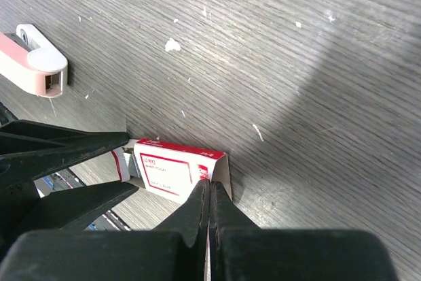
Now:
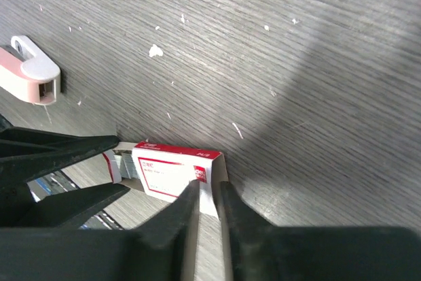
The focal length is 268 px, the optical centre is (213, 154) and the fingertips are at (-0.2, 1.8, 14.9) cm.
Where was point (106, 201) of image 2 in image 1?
[115, 201]
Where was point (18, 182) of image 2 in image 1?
[25, 180]
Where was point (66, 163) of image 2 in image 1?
[75, 161]
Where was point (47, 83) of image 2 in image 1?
[53, 75]
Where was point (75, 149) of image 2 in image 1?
[85, 146]
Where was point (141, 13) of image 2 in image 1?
[159, 4]
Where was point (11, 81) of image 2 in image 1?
[17, 72]
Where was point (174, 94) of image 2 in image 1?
[190, 92]
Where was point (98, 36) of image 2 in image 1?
[110, 27]
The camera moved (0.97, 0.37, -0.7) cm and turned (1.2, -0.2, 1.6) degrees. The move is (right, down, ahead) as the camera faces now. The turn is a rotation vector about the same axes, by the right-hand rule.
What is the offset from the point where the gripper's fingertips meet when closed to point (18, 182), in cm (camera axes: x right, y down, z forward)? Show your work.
In image 1: (25, 180)
Lens distortion: small
With the camera's turn undone = (25, 180) rotated by (-1.2, 0.2, -1.6) degrees = (27, 191)
Disparity in x = 27 − 18 = 9 px, too small to triangulate
Estimated depth ≈ 15.6 cm
Right of the camera ≈ -11.5 cm
Down from the camera ≈ 1.7 cm
From the fingertips = (right, down, depth) − fingertips = (-11.5, 1.7, 15.6) − (-0.2, 1.8, 14.9) = (-11.3, -0.1, 0.7) cm
Between the fingers? no
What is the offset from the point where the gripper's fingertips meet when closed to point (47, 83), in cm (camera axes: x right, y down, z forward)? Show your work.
In image 1: (53, 75)
Lens distortion: small
With the camera's turn undone = (53, 75) rotated by (-1.2, 0.2, -1.6) degrees = (53, 86)
Disparity in x = 53 − 47 = 6 px, too small to triangulate
Estimated depth ≈ 20.7 cm
Right of the camera ≈ -13.0 cm
Down from the camera ≈ -5.5 cm
From the fingertips = (right, down, depth) − fingertips = (-13.0, -5.5, 20.7) − (-0.2, 1.8, 14.9) = (-12.8, -7.3, 5.8) cm
Between the fingers? no
